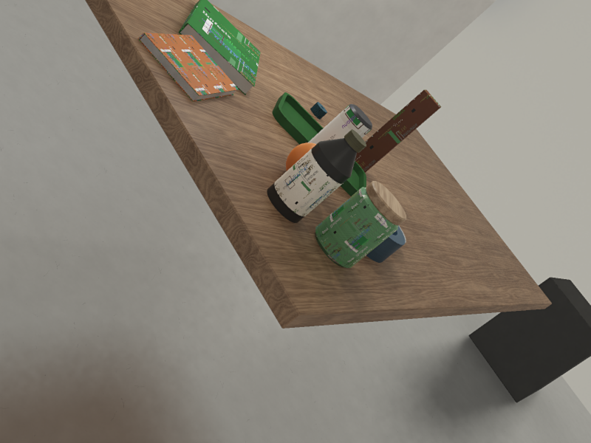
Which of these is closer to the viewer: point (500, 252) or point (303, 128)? point (303, 128)
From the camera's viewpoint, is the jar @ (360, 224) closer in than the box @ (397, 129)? yes
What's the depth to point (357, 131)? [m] approx. 1.13 m
